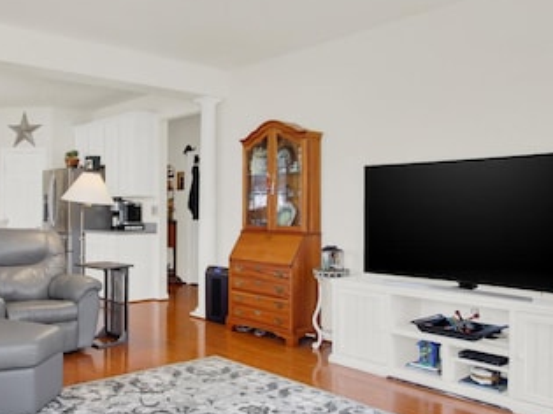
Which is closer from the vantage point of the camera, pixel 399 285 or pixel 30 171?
pixel 399 285

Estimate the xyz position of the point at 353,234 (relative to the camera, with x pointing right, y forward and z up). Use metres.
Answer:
(0.62, 4.81, -0.23)

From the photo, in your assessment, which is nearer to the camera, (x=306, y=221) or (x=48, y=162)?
(x=306, y=221)

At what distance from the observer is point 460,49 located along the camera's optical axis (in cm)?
417

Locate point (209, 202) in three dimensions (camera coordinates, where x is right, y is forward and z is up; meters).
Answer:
(-0.73, 5.90, 0.05)

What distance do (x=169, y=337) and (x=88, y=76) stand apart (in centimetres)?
243

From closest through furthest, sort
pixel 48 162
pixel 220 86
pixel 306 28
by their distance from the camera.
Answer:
pixel 306 28
pixel 220 86
pixel 48 162

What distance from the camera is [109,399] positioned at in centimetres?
327

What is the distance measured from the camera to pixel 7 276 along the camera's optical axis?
4.36 m

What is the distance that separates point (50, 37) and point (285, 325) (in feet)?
10.3

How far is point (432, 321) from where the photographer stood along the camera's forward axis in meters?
3.95

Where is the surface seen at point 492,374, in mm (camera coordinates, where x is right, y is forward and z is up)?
(1320, 3678, -1046)

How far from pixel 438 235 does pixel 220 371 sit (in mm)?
1775

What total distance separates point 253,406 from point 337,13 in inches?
113

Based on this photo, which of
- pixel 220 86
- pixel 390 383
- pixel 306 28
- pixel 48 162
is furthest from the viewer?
pixel 48 162

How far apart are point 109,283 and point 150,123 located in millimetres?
2653

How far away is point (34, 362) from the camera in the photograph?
9.60ft

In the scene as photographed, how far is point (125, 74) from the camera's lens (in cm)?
498

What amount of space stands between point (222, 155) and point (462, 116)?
2617 mm

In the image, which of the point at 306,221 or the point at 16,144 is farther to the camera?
the point at 16,144

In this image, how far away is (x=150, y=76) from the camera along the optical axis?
519 centimetres

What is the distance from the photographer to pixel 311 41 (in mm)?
4952

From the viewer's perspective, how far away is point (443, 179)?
12.9 ft
